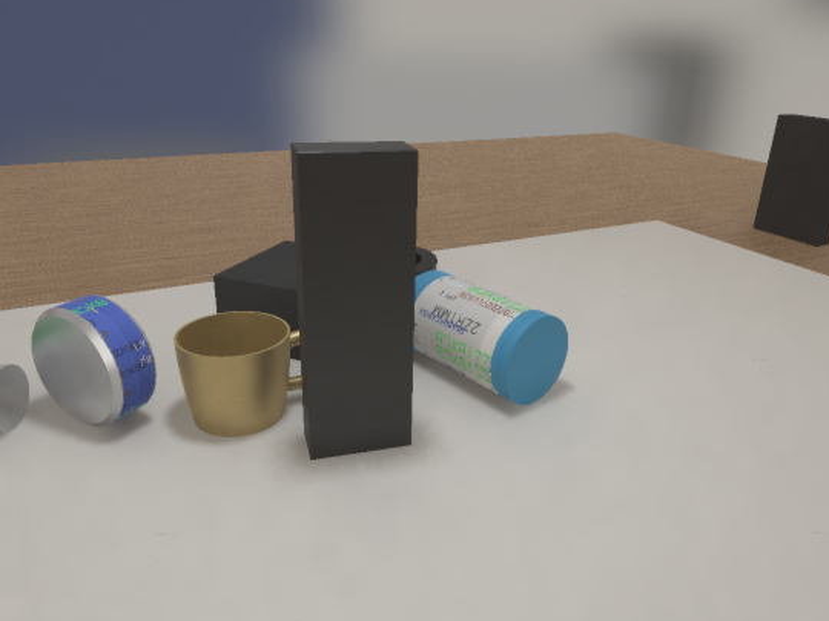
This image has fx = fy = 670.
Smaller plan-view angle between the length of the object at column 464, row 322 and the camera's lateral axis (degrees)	50 degrees
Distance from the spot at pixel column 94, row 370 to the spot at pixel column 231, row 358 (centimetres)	8.9 cm
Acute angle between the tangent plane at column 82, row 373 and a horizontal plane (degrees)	90 degrees
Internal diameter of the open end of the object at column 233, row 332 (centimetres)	7.2 cm
